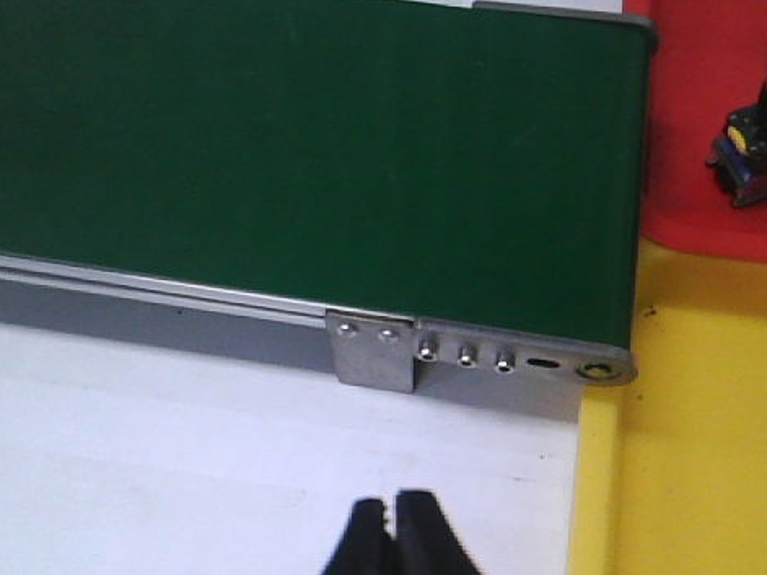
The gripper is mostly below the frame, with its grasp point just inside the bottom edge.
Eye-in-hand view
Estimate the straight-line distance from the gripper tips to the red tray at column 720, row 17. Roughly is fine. 408 millimetres.
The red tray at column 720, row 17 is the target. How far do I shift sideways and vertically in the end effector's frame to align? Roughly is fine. 170 millimetres to the right; 81 millimetres up.
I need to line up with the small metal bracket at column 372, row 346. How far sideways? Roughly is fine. 10 millimetres to the left.
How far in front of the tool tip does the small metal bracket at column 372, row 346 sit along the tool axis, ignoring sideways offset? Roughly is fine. 189 millimetres.
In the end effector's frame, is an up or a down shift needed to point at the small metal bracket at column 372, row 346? Down.
